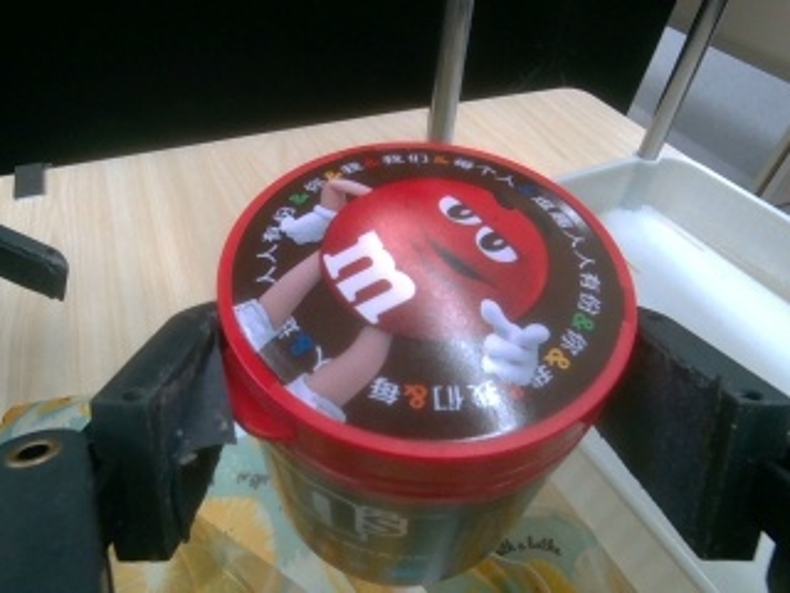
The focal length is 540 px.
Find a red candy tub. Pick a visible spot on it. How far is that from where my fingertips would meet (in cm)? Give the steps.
Where the fingertips would meet: pixel (406, 337), depth ≈ 11.2 cm
Red candy tub: pixel (428, 317), depth ≈ 7.9 cm
Forward = object depth - fingertip depth = 7.9 - 11.2 = -3.3 cm
Right of the fingertips ≈ 0.1 cm
Down from the fingertips ≈ -0.5 cm
Distance = √(forward² + right² + down²) = √((-3.3)² + 0.1² + (-0.5)²) = 3.3 cm
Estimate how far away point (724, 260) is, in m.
0.321
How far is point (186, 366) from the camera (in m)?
0.075
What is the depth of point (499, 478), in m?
0.073
